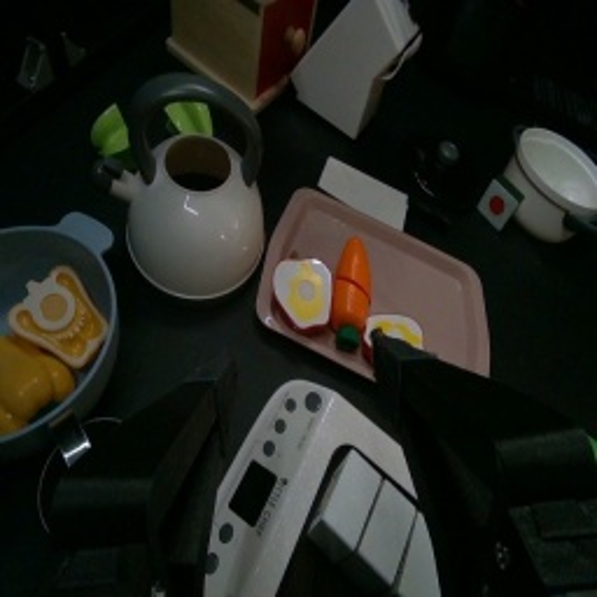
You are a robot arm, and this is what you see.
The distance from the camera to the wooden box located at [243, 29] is 45.8 cm.
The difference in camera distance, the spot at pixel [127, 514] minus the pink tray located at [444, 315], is -35.4 cm.
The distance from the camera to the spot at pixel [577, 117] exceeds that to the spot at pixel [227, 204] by 37.2 cm.
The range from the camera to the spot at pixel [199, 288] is 33.7 cm.
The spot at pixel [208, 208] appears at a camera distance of 31.9 cm.
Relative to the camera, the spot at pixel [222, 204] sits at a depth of 32.4 cm.
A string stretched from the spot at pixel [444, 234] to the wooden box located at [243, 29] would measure 32.6 cm.
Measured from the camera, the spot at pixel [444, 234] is 48.3 cm away.
